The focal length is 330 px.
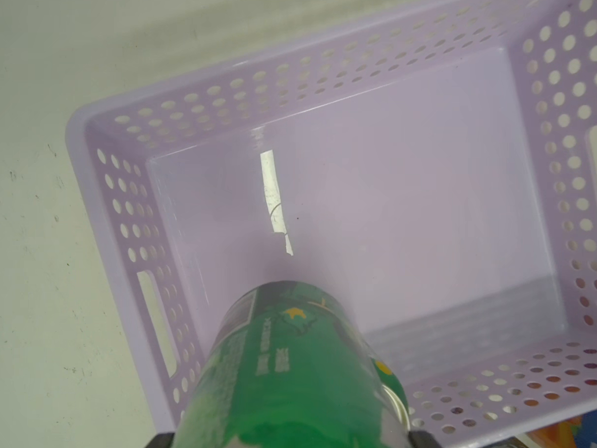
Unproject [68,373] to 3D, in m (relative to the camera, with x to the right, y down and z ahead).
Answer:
(-0.197, 0.120, 0.258)

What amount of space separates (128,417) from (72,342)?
0.077 metres

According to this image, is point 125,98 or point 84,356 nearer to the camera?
point 125,98

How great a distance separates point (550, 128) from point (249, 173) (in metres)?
0.234

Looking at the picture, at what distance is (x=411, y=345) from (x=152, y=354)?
0.694 ft

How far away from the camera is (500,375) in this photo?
26.7 cm

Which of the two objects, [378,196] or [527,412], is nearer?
[527,412]

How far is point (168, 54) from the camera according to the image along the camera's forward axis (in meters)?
0.273

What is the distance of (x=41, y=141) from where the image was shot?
10.25 inches

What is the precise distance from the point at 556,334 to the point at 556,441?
8.6cm

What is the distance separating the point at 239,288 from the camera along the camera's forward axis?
271 mm

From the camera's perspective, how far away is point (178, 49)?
0.274 metres

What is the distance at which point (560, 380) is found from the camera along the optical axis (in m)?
0.241

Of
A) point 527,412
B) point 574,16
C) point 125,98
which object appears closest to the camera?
point 125,98

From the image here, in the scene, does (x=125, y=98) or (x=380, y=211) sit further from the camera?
(x=380, y=211)

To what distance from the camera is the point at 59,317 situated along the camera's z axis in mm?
258

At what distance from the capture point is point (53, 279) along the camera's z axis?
0.258 meters

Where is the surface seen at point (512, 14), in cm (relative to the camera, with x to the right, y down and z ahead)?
(14.5, -13.3, 25.1)

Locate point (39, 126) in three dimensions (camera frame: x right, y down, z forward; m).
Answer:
(-0.213, -0.074, 0.261)

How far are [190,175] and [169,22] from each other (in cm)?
11.7

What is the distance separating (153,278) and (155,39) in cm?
18.4

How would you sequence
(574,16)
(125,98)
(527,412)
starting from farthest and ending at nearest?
1. (574,16)
2. (527,412)
3. (125,98)

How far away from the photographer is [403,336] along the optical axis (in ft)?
0.945
